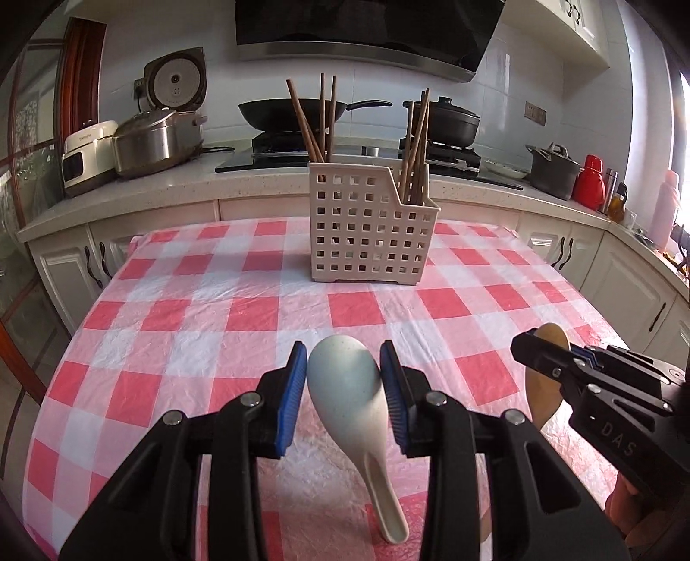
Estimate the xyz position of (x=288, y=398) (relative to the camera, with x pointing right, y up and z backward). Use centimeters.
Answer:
(-1.9, -3.9, -8.3)

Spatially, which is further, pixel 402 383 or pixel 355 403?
pixel 355 403

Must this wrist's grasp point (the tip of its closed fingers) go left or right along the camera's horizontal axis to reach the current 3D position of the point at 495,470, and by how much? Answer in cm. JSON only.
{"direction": "right", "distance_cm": 4.5}

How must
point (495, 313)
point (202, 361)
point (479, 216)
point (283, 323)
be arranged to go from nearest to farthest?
point (202, 361) → point (283, 323) → point (495, 313) → point (479, 216)

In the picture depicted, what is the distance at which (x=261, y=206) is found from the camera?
0.485 metres

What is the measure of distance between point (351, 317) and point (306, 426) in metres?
0.131

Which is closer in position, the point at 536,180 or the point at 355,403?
the point at 355,403

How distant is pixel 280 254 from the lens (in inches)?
15.27

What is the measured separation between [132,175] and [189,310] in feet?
1.997

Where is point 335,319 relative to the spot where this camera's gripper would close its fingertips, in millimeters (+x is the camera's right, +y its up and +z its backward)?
(-9, -2, -149)

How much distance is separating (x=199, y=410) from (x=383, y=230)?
0.259 meters

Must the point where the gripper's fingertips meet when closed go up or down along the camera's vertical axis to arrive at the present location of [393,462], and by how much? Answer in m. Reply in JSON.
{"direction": "down", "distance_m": 0.093}

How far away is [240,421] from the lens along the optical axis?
0.066 meters

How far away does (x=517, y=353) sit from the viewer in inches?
5.25

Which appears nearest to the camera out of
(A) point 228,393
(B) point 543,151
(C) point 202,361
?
(A) point 228,393

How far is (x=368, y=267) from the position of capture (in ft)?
1.056

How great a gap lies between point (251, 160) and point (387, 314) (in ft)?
1.588

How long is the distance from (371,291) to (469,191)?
366mm

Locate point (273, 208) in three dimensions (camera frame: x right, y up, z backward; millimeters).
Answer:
(-137, 147, -491)

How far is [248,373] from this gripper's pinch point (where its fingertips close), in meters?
0.127

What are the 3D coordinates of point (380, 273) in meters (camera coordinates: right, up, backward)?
(0.045, 0.013, -0.328)

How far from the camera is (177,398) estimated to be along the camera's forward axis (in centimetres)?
18.1

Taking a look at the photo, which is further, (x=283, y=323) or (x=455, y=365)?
(x=283, y=323)

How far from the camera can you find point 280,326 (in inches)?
10.47

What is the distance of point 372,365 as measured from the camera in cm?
12.2

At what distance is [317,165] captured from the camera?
0.248 metres

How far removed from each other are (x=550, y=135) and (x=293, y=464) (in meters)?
1.745
